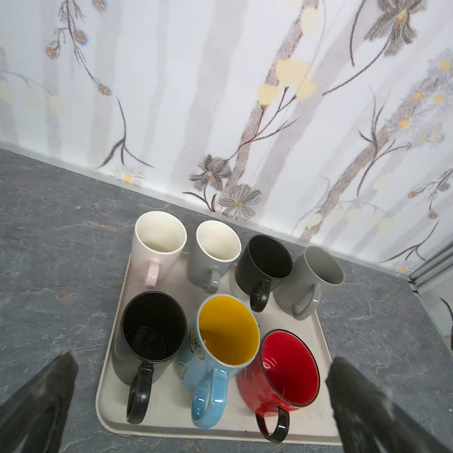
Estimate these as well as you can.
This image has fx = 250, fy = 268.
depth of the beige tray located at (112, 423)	29.7 cm
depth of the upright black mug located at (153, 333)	37.0 cm
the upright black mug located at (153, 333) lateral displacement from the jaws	Left by 6.6 cm
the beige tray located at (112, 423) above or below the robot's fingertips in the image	Below
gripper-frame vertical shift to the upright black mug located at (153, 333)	Down by 21.3 cm
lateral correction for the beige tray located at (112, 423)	Left
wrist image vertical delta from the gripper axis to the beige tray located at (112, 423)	Down by 24.3 cm
